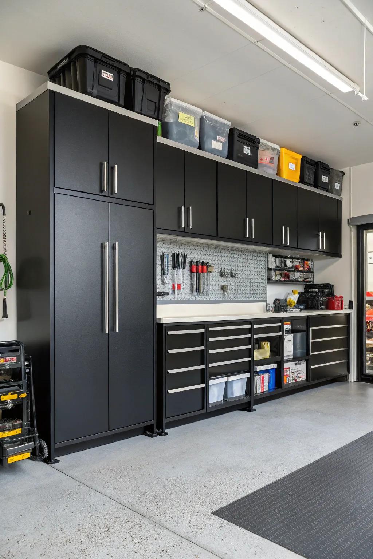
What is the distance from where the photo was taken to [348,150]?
17.3 feet

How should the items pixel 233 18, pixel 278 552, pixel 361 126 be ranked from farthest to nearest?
pixel 361 126, pixel 233 18, pixel 278 552

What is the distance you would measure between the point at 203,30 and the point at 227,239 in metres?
1.92

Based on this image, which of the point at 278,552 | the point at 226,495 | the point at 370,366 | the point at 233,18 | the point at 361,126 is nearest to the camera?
the point at 278,552

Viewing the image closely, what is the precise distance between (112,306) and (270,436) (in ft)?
5.24

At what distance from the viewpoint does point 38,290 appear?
2951 mm

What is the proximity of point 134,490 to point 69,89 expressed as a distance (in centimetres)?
260

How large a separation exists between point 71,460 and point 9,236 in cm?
168

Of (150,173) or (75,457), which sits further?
(150,173)

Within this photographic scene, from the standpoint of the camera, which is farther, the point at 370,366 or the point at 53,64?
the point at 370,366

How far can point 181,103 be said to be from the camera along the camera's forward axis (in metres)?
3.85

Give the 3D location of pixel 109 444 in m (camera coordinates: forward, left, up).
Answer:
(3.18, 0.57, -1.22)

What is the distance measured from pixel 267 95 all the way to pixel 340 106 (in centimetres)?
76

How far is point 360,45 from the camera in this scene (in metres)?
3.14

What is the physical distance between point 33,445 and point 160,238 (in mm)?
2143

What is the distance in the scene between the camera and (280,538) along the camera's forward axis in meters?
1.92

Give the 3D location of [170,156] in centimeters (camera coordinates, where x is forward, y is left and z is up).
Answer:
(380, 14, 109)

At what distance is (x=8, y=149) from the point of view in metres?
3.25

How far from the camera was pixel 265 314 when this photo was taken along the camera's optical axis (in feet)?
14.6

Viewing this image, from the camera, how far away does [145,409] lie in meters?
3.33

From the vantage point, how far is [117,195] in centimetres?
320

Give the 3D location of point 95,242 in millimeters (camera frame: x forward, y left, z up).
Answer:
(3076, 649, 263)
